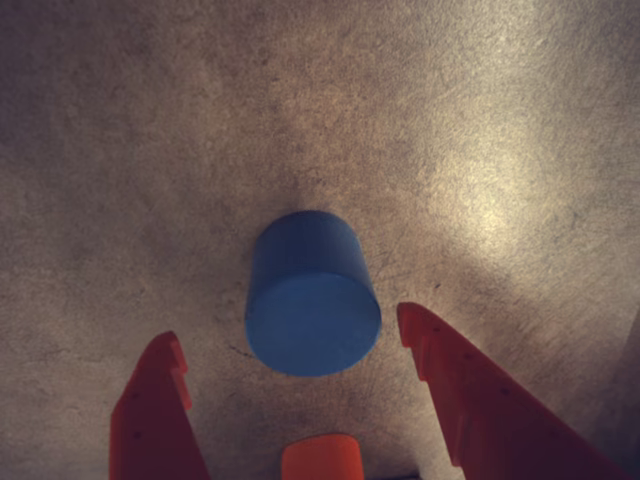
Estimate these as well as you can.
As for the point at (607,353) and the point at (231,229), the farther away is the point at (607,353).
The point at (57,281) has a depth from the camera of 7 inches.
Looking through the camera, the point at (212,171) is about 6 inches away.
In this image, the depth of the point at (205,241) is roughly 7 inches.
